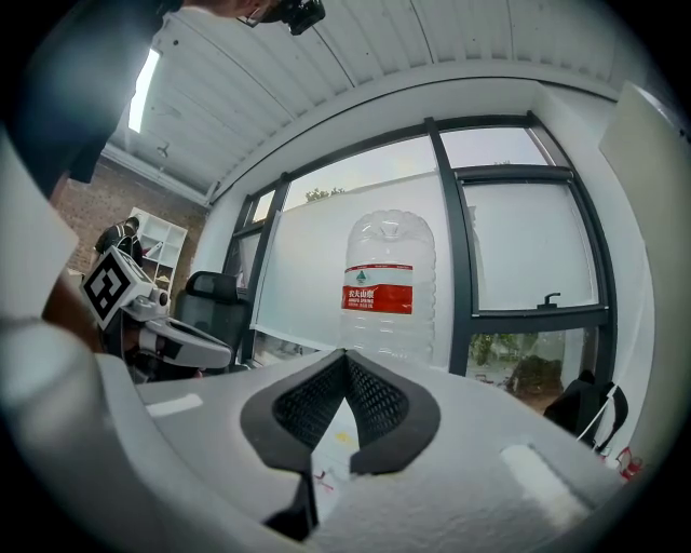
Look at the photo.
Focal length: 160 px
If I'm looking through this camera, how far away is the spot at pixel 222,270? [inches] 73.0
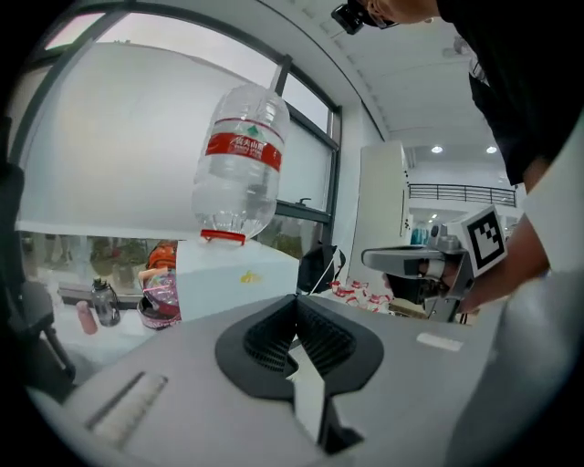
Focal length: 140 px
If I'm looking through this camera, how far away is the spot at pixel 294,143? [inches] 41.0
